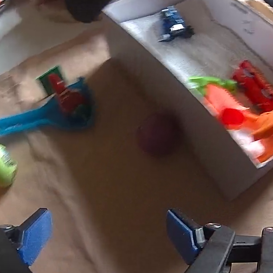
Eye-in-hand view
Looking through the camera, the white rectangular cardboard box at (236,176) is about 28 cm away.
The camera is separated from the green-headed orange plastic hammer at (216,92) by 31 cm.
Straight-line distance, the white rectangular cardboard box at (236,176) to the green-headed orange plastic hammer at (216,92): 10 cm.
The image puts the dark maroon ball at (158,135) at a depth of 34 cm.
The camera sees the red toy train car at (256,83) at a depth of 35 cm.
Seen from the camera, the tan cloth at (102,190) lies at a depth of 35 cm.
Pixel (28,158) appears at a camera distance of 38 cm.
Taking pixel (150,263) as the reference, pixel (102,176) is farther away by 6 cm.
